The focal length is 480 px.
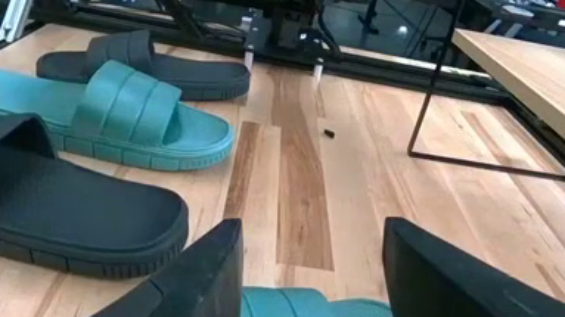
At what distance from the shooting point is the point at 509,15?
226.0cm

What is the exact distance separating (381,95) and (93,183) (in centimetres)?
47.6

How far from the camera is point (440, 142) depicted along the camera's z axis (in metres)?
0.593

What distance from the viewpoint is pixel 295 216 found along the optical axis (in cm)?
39.6

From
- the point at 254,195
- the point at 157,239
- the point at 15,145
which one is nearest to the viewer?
the point at 157,239

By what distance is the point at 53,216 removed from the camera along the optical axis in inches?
11.98

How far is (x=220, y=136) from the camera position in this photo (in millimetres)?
440

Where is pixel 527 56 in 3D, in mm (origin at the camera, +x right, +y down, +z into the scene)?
(215, -89, 420)

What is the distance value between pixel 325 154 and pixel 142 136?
19.4cm

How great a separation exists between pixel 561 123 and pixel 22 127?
0.360m

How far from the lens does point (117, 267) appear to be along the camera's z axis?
29.2 centimetres

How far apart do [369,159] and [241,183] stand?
0.523 ft

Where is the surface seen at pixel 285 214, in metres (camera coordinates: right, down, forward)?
(0.002, 0.046, 0.395)

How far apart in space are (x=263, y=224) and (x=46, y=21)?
54.3 cm

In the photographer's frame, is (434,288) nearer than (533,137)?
Yes

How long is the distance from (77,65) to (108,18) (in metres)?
0.250

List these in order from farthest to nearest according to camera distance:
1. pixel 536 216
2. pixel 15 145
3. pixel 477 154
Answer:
pixel 477 154 → pixel 536 216 → pixel 15 145

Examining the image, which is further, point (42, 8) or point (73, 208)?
point (42, 8)

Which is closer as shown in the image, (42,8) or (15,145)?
(15,145)

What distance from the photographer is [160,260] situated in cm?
29.7

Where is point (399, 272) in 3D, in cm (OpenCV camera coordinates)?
(2.3, 2.2, 9.4)

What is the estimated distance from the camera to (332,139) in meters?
0.543

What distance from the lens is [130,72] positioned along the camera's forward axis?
0.438m
